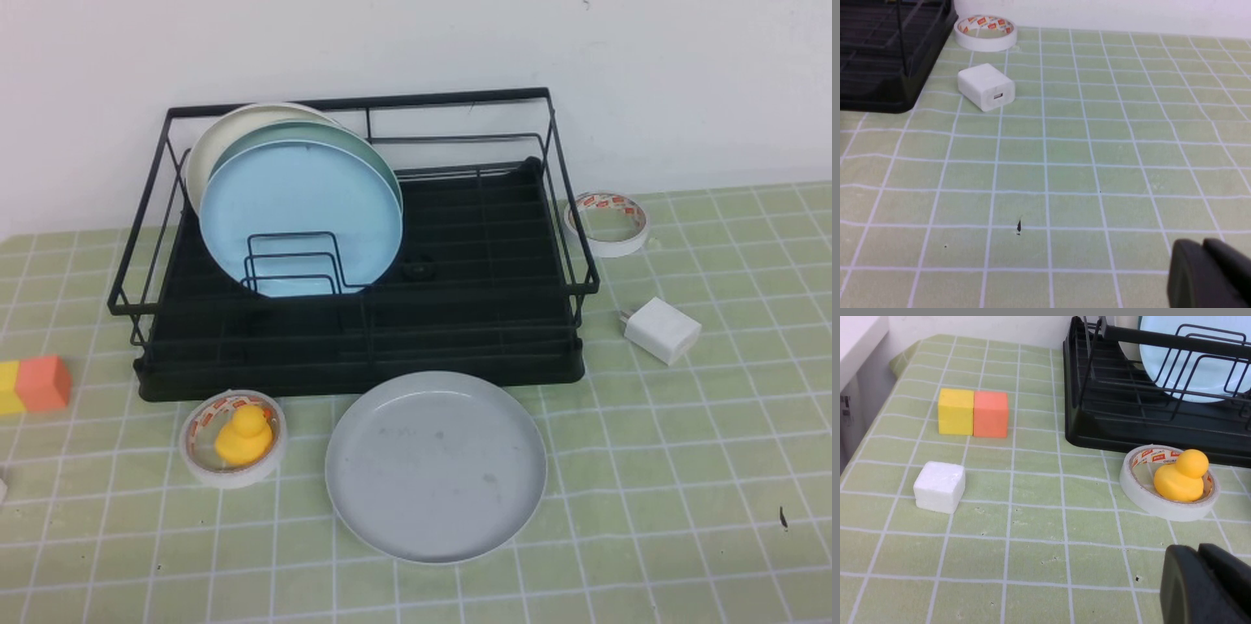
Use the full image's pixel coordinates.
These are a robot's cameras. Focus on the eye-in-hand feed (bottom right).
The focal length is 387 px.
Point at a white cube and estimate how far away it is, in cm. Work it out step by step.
Location: (939, 486)
Endpoints: (914, 482), (963, 491)
Size in the image = sqrt((963 - 914)**2 + (491 - 482)**2) = 50 px
Physical size ~ 4.3 cm
Depth = focal length * physical size / size in the image = 387 * 4.3 / 50 = 33.3 cm
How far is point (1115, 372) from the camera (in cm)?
56.8
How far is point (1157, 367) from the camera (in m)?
0.496
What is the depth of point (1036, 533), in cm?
34.3
